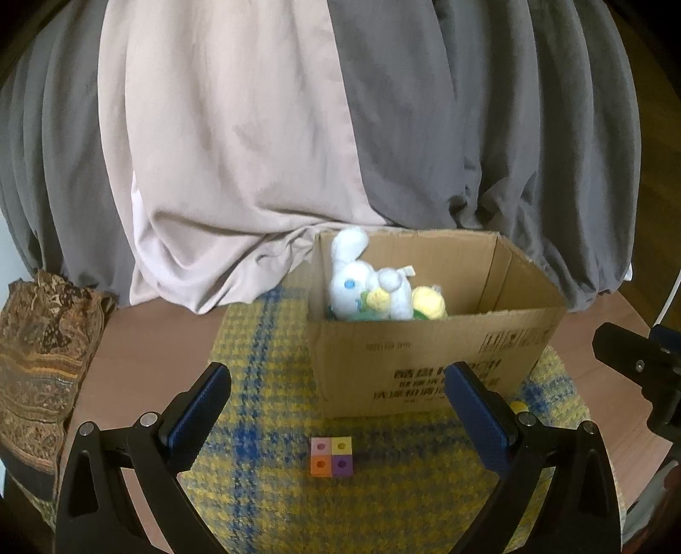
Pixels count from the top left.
front-most of the spot at <284, 186>, the spot at <220, 180>:
spot at <220, 180>
deeper object, the spot at <277, 459> vs the spot at <121, 266>:
spot at <121, 266>
viewer distance to the spot at <182, 400> (inches):
3
the spot at <277, 459> / the spot at <182, 400> distance (inches):
8
depth order the spot at <384, 481> vs the spot at <488, 170> - farther:
spot at <488, 170>
the spot at <384, 481>–the spot at <220, 180> distance (inches):
17
